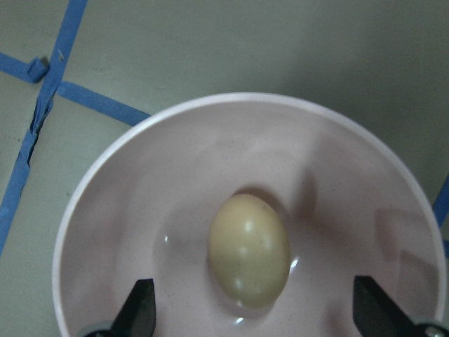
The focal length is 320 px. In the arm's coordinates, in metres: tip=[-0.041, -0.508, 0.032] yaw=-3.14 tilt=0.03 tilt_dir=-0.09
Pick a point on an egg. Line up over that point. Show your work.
Egg: pixel (248, 254)
Spot straight below the gripper: (251, 286)
Offset right in the image: about -0.002 m
Offset up in the image: about 0.018 m
Image right, in the arm's axes = (cos(yaw), sin(yaw)) = (cos(-3.14), sin(-3.14)) = (-1.000, -0.002)
Image up, in the arm's axes = (-sin(yaw), cos(yaw)) = (0.002, -1.000)
Move = offset right * image right + offset up * image up = -0.002 * (-1.000, -0.002) + 0.018 * (0.002, -1.000) = (0.002, -0.018) m
Target = tip + move = (-0.041, -0.508) + (0.002, -0.018) = (-0.039, -0.526) m
Length of the move = sqrt(0.002^2 + (-0.018)^2) = 0.018 m
Lined up already (within 0.02 m)? 0.018 < 0.02, so yes
